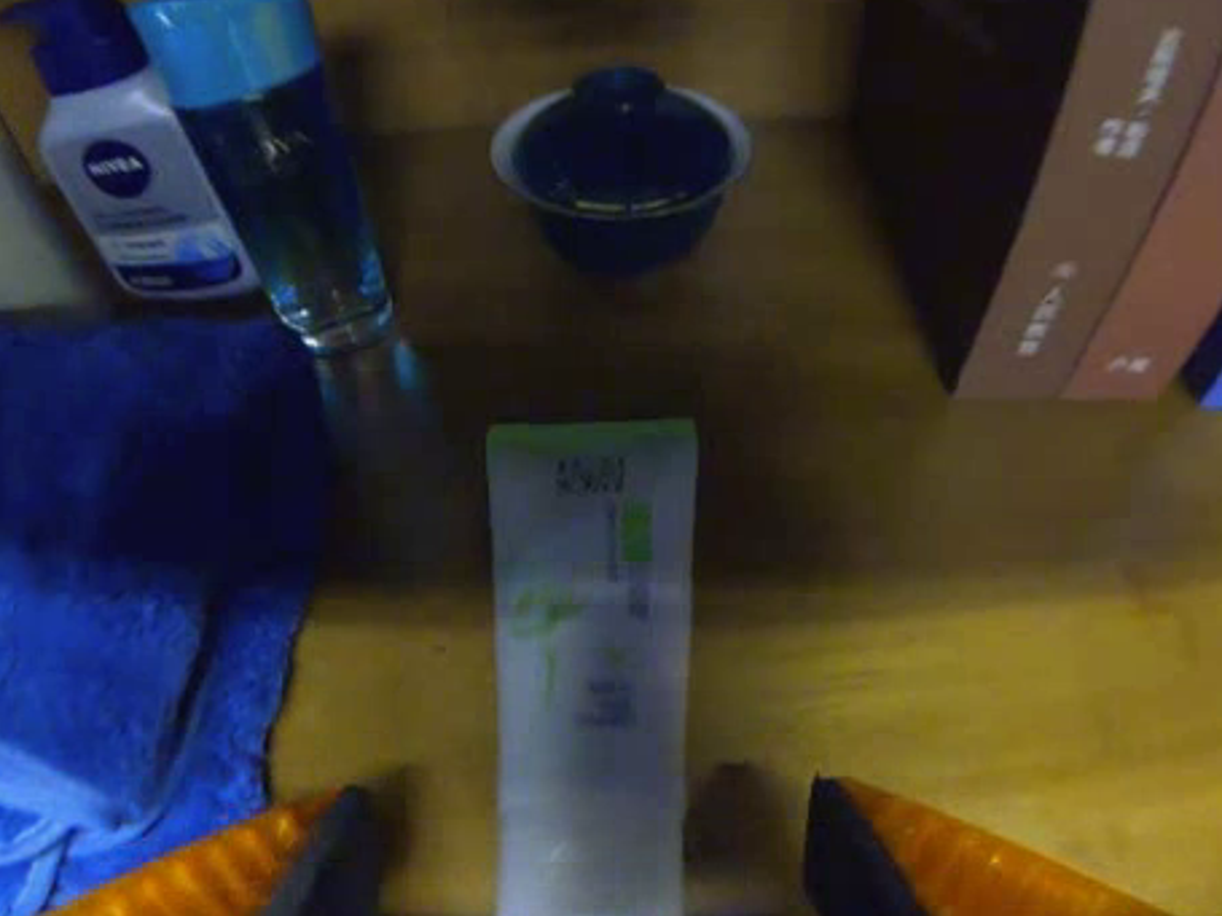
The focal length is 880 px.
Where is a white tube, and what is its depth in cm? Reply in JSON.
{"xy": [597, 664], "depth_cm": 20.3}
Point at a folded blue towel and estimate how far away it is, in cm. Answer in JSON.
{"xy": [9, 597], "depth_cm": 15.2}
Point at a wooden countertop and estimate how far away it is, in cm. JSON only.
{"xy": [1003, 597], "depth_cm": 20.5}
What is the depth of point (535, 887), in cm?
17.0
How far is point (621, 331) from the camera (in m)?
0.270
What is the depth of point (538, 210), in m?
0.247
